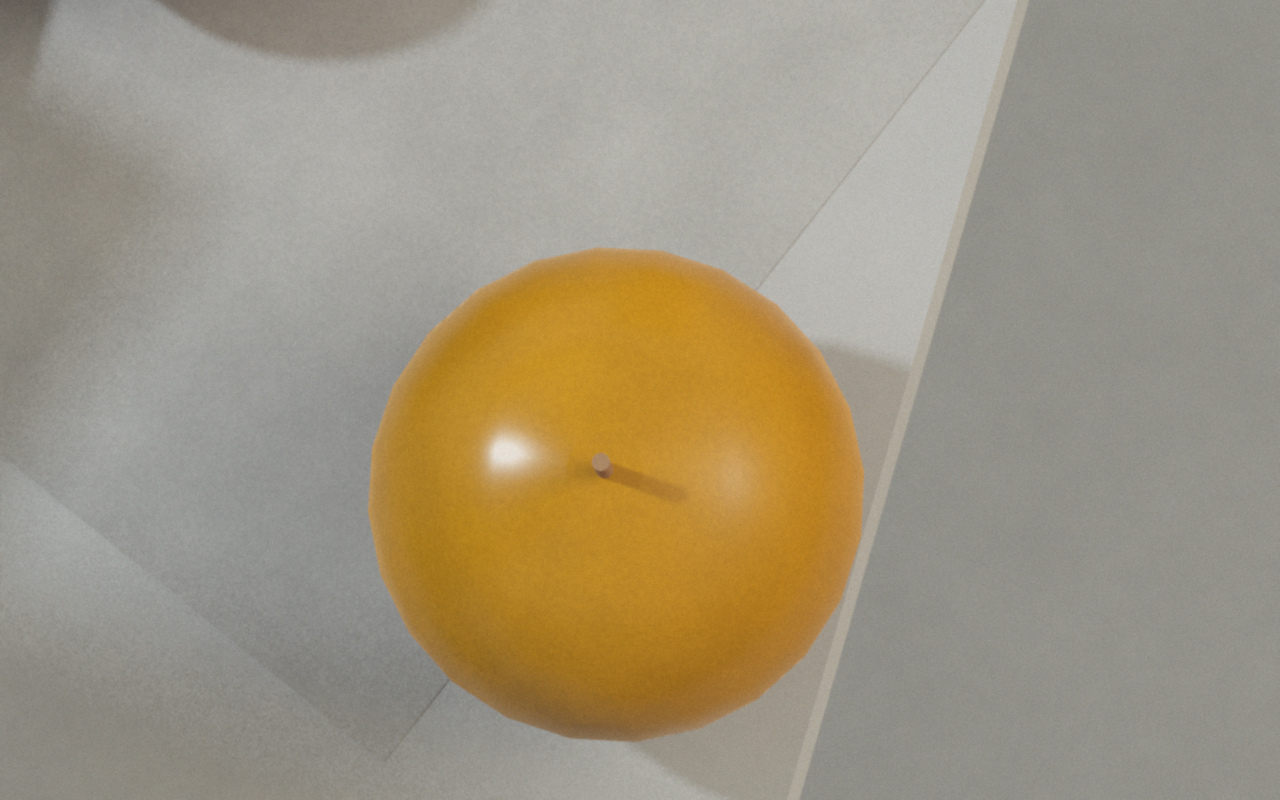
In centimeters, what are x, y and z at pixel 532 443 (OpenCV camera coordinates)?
(-1.5, 0.6, 39.6)

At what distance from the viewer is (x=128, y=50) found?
479 millimetres

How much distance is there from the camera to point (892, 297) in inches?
18.41

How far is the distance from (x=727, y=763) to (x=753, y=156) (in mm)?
103

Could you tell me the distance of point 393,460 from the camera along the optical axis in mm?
412

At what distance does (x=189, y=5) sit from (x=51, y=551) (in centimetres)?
9.7

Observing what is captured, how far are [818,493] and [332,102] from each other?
125mm

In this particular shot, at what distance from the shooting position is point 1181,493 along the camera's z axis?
1386 mm

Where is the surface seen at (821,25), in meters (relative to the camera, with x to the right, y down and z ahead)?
(0.031, -0.064, 0.474)

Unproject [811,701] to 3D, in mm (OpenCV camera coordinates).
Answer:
(29, 50, 459)

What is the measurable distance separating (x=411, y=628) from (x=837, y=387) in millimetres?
75

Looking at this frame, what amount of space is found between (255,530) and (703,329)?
10.2 cm

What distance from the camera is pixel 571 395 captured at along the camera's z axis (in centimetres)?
39.7

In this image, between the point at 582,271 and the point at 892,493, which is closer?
the point at 582,271

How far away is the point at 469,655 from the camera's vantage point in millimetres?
408

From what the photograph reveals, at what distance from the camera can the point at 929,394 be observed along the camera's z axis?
1398 millimetres

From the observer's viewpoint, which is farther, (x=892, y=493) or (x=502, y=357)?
(x=892, y=493)

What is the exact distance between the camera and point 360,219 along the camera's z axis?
1.552 feet

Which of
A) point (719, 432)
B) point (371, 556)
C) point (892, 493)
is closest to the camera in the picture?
point (719, 432)

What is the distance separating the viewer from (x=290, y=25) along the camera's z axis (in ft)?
1.569

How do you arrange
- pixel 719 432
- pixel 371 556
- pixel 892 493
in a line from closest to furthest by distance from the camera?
pixel 719 432 → pixel 371 556 → pixel 892 493

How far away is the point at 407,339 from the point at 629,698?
93mm
